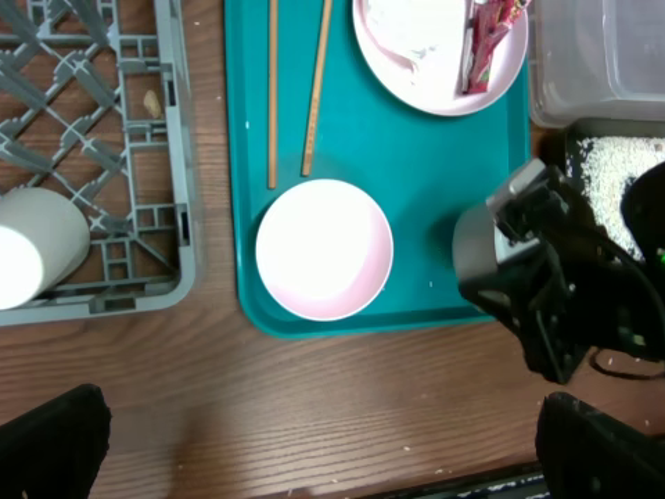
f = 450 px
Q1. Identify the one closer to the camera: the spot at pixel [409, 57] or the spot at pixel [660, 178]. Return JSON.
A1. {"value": "spot at pixel [660, 178]"}

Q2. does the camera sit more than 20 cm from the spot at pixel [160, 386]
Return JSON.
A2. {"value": true}

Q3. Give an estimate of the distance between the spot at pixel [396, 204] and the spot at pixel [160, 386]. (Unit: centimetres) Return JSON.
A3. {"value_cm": 27.9}

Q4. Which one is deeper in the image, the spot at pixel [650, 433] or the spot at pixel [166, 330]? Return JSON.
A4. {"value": "spot at pixel [650, 433]"}

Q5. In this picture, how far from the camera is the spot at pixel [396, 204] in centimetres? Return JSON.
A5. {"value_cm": 44.7}

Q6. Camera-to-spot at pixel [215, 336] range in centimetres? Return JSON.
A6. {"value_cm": 41.0}

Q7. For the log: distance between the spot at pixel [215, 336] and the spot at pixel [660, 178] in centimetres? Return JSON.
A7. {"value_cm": 34.6}

